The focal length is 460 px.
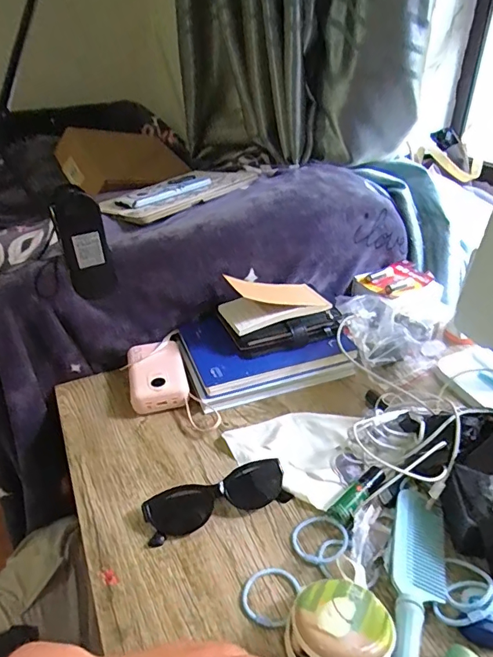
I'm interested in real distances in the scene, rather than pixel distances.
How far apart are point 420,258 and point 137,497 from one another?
0.622 metres

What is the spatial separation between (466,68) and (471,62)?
0.019m

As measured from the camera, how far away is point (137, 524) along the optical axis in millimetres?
438

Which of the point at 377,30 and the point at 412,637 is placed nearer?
the point at 412,637

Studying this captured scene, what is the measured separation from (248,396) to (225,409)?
3.2 cm

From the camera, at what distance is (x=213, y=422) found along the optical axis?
1.764ft

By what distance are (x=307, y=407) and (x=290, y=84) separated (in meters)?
0.588

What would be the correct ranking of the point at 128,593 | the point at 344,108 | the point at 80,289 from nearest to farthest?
1. the point at 128,593
2. the point at 80,289
3. the point at 344,108

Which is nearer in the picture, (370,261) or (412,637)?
(412,637)

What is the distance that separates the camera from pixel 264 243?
0.657 m

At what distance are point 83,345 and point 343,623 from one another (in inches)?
16.86

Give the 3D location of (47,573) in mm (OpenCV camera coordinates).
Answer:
(-233, 287, 543)

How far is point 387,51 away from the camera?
71.3 centimetres

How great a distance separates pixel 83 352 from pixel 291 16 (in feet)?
2.020

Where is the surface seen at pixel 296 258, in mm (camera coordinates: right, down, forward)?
(72, -102, 675)

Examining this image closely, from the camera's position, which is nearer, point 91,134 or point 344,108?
point 344,108

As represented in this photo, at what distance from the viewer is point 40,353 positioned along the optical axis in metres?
0.568

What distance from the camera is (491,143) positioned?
134.5cm

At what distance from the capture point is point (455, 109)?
1380mm

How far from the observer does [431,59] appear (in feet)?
4.161

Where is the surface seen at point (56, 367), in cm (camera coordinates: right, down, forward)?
(-24.1, 4.9, 58.7)

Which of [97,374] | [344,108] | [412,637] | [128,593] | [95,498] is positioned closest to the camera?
[412,637]

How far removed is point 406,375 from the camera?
23.96 inches
